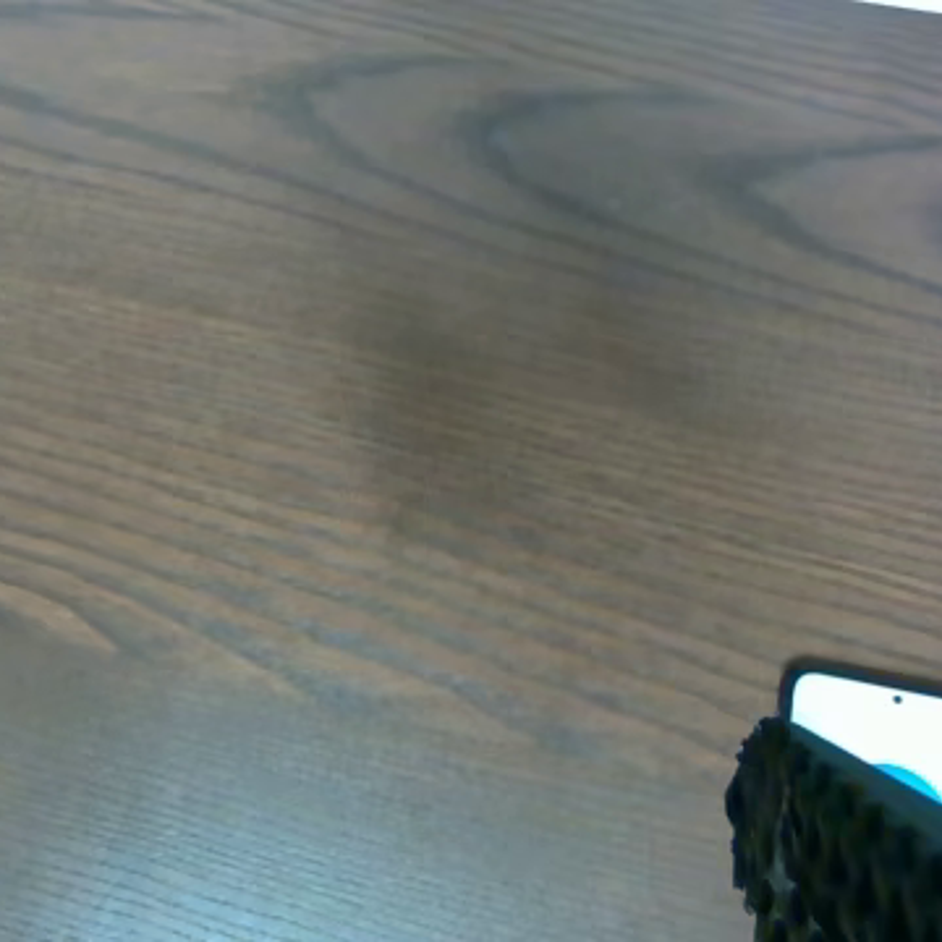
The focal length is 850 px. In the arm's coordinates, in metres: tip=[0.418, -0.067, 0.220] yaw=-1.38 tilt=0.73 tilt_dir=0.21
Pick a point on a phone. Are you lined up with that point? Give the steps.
Phone: pixel (924, 728)
Spot straight below the gripper: (353, 729)
Gap right in the picture ~ 0.201 m
Gap up in the picture ~ 0.000 m
Picture right, in the arm's axes = (cos(yaw), sin(yaw)) = (cos(-1.38), sin(-1.38)) = (0.190, -0.982)
Picture up, in the arm's axes = (-sin(yaw), cos(yaw)) = (0.982, 0.190)
Move = gap right * picture right + gap up * picture up = 0.201 * (0.190, -0.982) + 0.000 * (0.982, 0.190) = (0.038, -0.197) m
Target = tip + move = (0.418, -0.067) + (0.038, -0.197) = (0.456, -0.264) m
Distance to move = sqrt(0.038**2 + (-0.197)**2) = 0.201 m
Lined up (within 0.02 m)? 0.201 >= 0.02, so no
